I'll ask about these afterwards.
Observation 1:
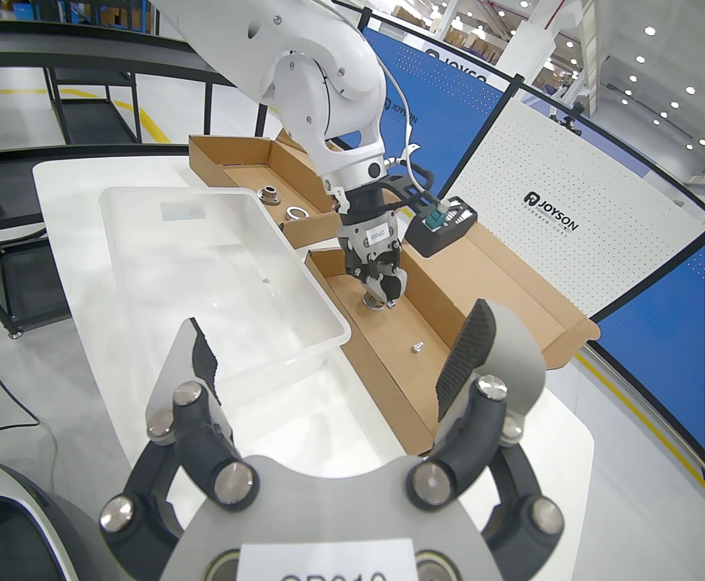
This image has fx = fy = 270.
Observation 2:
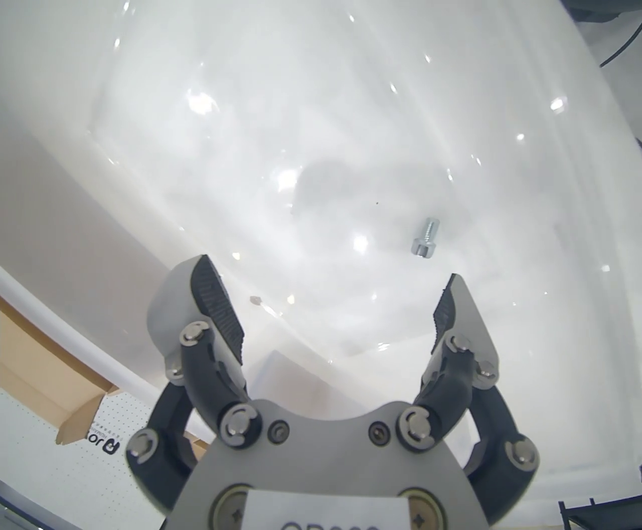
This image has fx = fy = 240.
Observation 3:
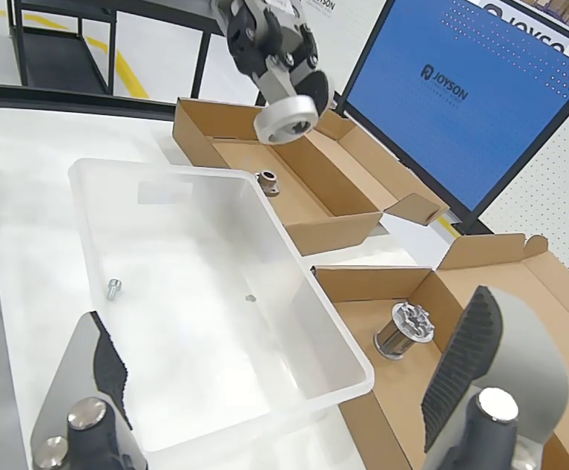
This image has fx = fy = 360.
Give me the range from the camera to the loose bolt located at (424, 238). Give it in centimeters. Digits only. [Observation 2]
14.2

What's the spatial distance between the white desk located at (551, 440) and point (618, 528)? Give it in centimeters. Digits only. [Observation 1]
142.5

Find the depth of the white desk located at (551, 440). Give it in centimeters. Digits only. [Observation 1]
43.2

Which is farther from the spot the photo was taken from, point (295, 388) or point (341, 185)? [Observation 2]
point (295, 388)

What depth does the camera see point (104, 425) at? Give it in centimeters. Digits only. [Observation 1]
71.6

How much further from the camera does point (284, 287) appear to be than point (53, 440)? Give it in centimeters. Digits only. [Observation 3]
32.3

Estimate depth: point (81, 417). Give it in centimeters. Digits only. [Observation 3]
7.7

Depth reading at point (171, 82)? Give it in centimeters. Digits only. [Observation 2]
12.6

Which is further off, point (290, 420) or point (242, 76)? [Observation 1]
point (290, 420)

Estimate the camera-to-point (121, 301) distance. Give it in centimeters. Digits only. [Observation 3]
35.7

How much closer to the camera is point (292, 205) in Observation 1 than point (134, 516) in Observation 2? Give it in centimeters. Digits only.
63.9

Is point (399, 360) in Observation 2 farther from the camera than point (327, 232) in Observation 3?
no

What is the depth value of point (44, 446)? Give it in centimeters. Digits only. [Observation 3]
7.6

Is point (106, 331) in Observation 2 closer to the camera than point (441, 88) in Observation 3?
yes

